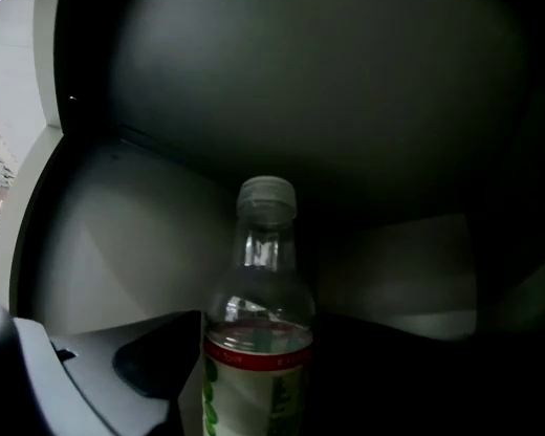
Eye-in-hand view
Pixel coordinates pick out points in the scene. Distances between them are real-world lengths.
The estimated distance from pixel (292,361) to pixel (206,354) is 44 millimeters.
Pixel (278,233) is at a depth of 88 millimeters.
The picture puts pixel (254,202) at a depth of 88 millimeters.
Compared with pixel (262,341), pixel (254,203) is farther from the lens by 31 millimeters.
